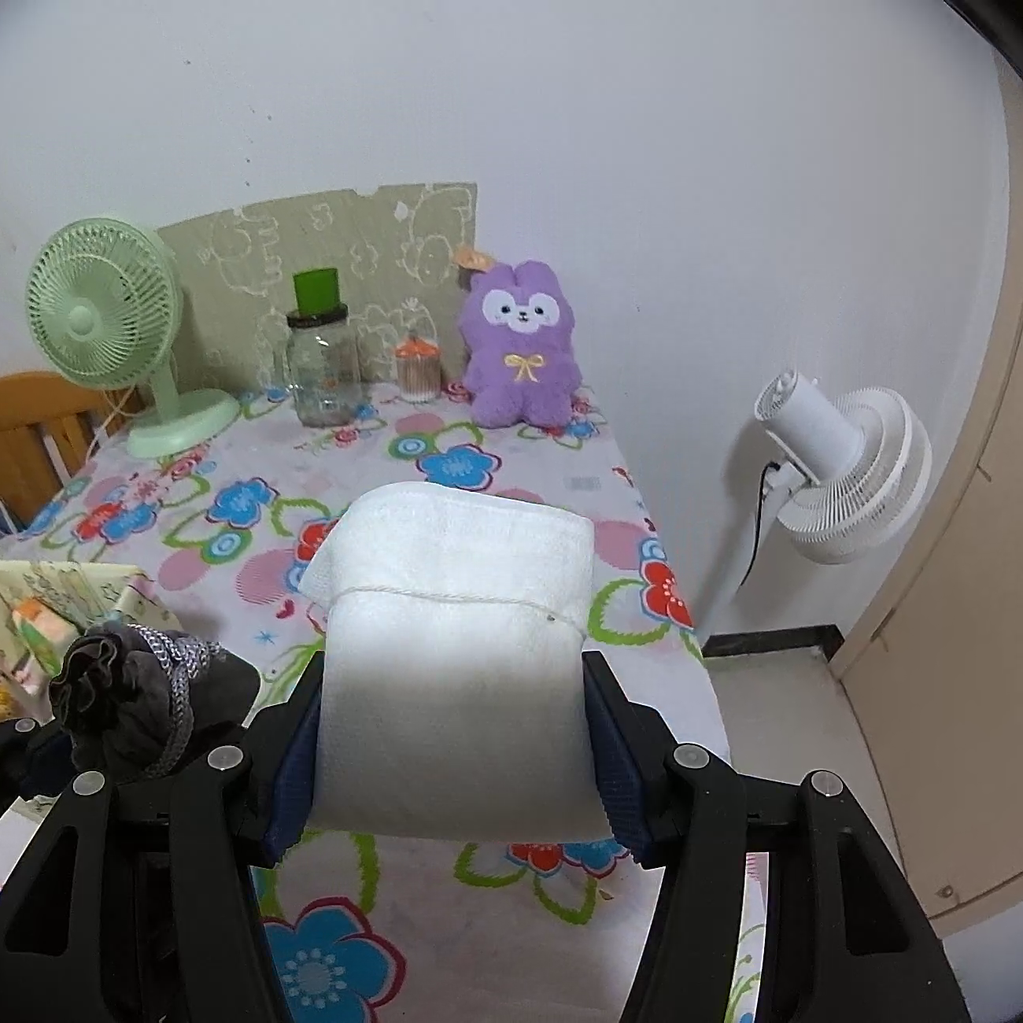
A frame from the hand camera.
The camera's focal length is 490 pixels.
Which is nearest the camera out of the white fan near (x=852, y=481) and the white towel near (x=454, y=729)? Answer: The white towel
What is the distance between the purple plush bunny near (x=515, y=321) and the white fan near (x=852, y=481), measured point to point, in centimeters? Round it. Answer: ~48 cm
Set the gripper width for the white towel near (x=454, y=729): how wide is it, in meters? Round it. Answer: ~0.06 m
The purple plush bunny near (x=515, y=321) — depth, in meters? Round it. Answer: ~0.51 m
